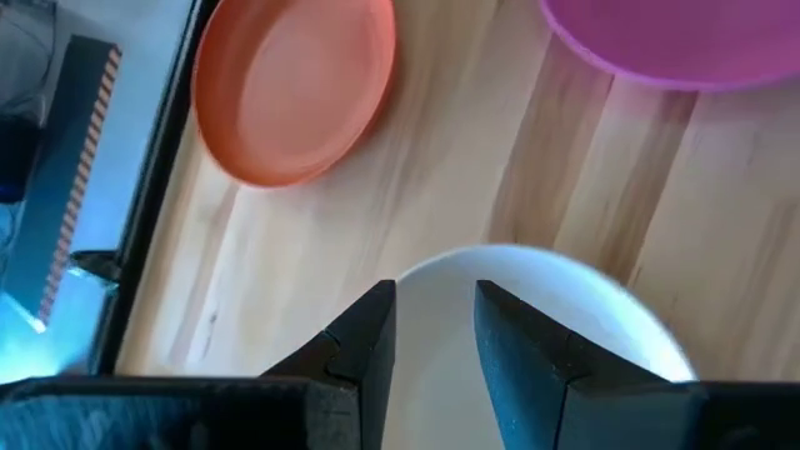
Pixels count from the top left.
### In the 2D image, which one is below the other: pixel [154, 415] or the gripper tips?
Pixel [154, 415]

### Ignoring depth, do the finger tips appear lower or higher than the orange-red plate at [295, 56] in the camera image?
Lower

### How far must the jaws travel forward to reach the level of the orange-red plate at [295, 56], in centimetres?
27.3 centimetres

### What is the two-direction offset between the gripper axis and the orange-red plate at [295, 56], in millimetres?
Left by 102 millimetres / up by 75 millimetres

